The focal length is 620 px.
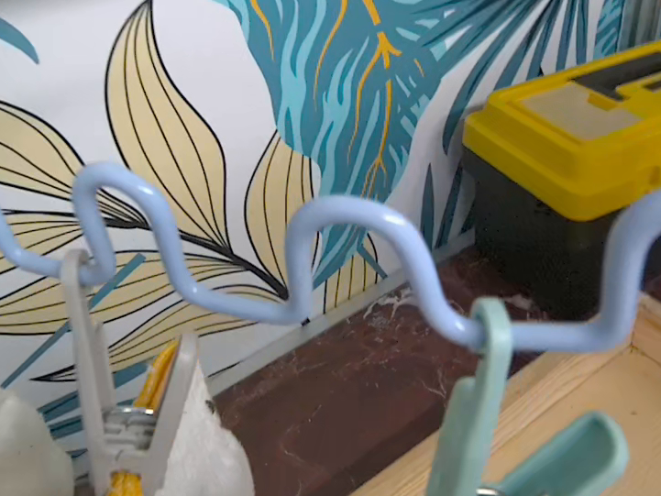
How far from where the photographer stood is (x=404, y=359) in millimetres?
613

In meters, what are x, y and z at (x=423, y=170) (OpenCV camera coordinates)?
(0.103, -0.085, 0.700)

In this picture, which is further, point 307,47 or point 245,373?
point 245,373

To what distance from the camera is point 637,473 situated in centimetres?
50.4

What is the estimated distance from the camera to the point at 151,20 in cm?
44.7

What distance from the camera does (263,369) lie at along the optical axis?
612 mm

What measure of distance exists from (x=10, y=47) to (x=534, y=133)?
0.440 metres

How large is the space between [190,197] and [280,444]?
215mm

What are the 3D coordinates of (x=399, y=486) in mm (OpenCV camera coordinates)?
(47, 155, 456)

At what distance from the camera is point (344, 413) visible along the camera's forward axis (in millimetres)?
570

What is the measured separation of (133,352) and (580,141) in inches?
17.22

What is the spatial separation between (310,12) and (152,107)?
16.1 centimetres

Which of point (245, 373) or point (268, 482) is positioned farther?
point (245, 373)

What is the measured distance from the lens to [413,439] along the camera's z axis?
0.544 metres

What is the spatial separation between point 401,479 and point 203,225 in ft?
0.842

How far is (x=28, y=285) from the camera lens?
477 millimetres

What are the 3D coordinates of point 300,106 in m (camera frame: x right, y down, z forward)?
(-0.029, -0.125, 0.563)

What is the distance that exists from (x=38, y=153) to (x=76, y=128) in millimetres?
32

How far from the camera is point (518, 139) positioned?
1.926 feet

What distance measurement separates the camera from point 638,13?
786mm
